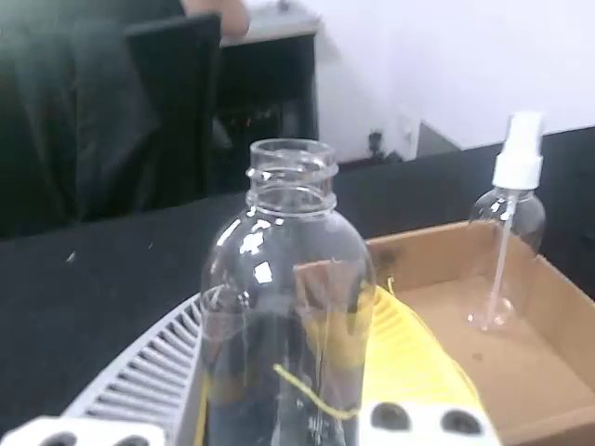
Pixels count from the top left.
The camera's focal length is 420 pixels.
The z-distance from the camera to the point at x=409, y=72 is 132.5 centimetres.
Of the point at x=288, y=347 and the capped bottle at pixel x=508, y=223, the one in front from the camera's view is the point at x=288, y=347.
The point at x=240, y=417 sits 9.6 centimetres from the camera.
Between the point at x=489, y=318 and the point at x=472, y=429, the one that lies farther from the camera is the point at x=489, y=318.
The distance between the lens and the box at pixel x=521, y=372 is 27.0 centimetres.
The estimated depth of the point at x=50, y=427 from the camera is 6.9 centimetres.
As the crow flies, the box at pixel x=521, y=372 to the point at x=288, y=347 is 24.4 centimetres.
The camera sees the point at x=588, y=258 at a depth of 34.9 centimetres.
